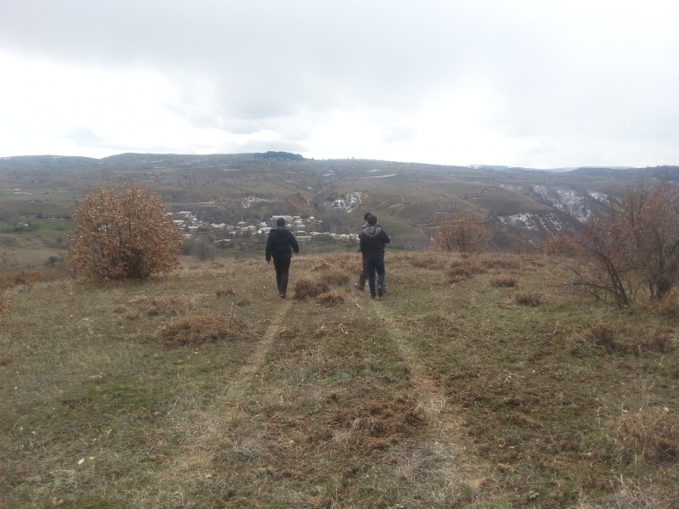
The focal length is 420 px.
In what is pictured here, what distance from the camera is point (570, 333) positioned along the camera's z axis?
23.9 ft

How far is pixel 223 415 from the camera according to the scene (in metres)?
5.07

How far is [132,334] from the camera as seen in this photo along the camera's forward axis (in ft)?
27.6

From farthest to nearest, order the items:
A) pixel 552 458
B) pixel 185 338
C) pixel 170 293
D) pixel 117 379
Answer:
pixel 170 293, pixel 185 338, pixel 117 379, pixel 552 458

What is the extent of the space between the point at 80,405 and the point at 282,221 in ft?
22.2

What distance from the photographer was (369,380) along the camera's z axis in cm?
586

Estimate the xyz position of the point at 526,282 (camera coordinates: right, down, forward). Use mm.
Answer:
(5772, 851, 12836)

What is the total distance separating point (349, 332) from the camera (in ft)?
26.5

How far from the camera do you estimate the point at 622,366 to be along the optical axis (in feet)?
19.1

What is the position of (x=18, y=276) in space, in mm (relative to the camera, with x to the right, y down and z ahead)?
(-14533, 1018, 18828)

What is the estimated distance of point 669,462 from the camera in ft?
12.0

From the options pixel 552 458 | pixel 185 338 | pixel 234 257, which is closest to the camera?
pixel 552 458

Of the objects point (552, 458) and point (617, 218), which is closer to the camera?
point (552, 458)

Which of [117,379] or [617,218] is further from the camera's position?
[617,218]

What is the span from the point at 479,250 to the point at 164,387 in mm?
22428

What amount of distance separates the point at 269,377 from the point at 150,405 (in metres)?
1.62

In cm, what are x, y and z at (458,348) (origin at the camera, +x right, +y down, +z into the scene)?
(200, 157, 698)

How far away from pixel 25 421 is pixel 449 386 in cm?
527

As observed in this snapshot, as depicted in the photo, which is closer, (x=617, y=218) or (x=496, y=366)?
(x=496, y=366)

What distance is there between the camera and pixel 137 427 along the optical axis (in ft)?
15.9

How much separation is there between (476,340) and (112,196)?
14123 mm

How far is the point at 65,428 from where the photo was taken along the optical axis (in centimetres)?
483

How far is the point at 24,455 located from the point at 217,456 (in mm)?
2032
